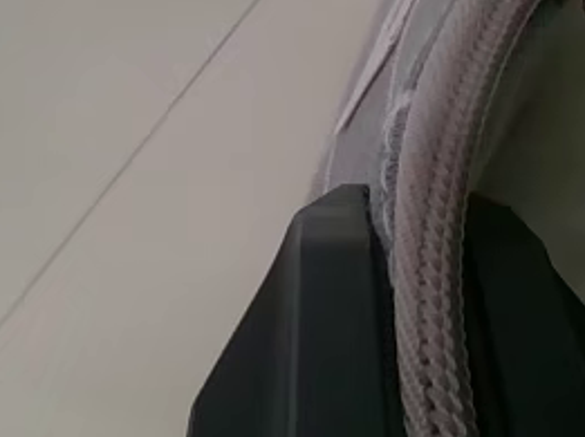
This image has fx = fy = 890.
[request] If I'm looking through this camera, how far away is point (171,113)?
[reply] It's roughly 30.8 cm from the lens.
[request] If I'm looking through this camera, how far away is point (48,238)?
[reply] It's roughly 30.8 cm from the lens.
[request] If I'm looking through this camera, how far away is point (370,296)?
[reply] It's roughly 7.0 cm from the lens.
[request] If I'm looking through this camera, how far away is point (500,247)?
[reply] It's roughly 7.4 cm from the lens.
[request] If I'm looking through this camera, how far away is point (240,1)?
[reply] It's roughly 32.9 cm from the lens.
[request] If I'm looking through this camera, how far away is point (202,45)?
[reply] It's roughly 32.5 cm from the lens.
